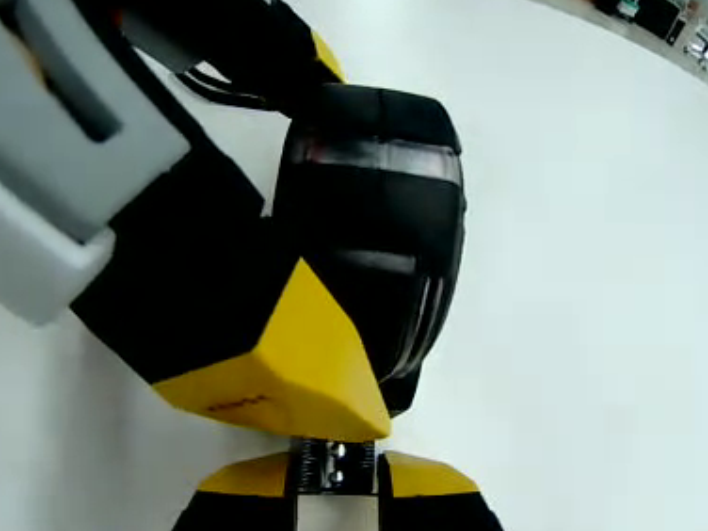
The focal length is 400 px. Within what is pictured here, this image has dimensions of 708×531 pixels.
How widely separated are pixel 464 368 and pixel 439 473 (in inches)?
2.54

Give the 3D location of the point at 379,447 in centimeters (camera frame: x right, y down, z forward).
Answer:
(0.9, 6.4, 12.9)

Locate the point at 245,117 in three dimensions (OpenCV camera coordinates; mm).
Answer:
(-61, -84, 208)

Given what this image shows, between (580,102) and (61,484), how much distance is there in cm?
40.8

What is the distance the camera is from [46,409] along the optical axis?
0.379 feet

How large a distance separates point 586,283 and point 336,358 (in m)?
0.163

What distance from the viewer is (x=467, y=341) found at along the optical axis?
0.154 metres

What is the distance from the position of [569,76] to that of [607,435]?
0.307 m

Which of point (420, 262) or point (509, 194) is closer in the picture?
point (420, 262)

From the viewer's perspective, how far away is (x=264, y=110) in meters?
0.213

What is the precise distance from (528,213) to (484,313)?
0.226 ft

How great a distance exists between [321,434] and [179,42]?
0.114m

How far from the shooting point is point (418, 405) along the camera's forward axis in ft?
0.456

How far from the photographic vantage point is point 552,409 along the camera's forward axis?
143 mm

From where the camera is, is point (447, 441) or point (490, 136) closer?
point (447, 441)

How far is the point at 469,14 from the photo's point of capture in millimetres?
335

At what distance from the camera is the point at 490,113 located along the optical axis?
0.783ft

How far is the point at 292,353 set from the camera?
60 millimetres

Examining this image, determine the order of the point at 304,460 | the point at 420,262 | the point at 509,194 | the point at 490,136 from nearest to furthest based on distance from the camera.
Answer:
the point at 420,262
the point at 304,460
the point at 509,194
the point at 490,136

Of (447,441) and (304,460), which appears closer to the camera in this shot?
(304,460)

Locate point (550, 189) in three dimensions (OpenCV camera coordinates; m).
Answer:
(0.114, -0.044, 0.209)

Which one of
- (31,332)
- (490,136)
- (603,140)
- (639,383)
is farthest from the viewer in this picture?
(603,140)

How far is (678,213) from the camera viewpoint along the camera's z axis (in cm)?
22.4
